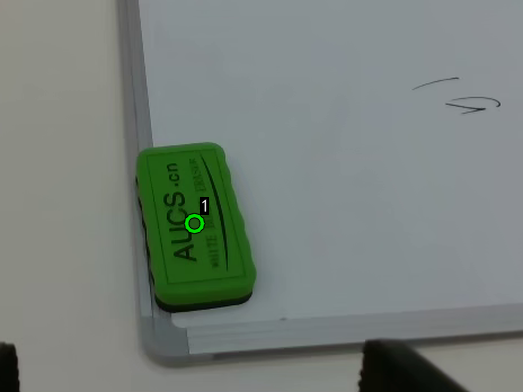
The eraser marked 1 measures 5.8 centimeters across.
